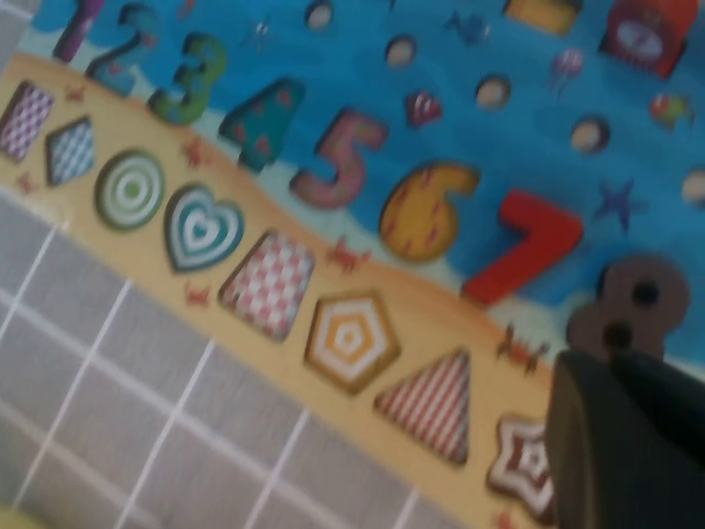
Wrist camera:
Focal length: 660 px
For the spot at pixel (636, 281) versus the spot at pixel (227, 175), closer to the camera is the spot at pixel (636, 281).
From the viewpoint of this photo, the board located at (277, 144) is 26 centimeters away.
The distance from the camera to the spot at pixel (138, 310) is 28 centimeters.
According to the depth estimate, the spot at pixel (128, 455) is 27 centimeters from the camera.
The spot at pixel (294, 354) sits 25 centimeters from the camera.
